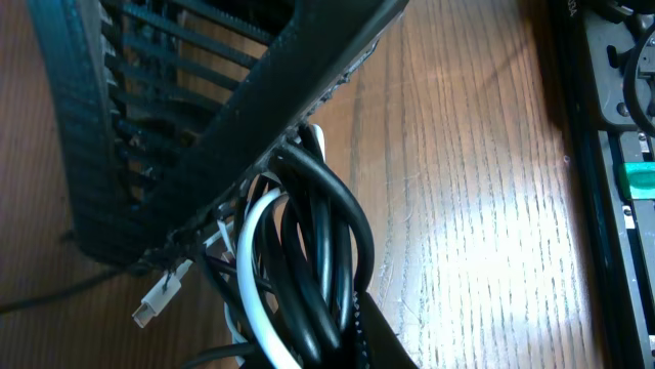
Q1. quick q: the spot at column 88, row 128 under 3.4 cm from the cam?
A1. no

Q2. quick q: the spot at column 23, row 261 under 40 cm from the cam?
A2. yes

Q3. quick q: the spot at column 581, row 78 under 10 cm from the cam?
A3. no

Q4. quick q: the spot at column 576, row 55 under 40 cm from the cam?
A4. yes

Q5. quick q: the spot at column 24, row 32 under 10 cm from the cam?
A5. no

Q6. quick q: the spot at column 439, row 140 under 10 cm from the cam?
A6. no

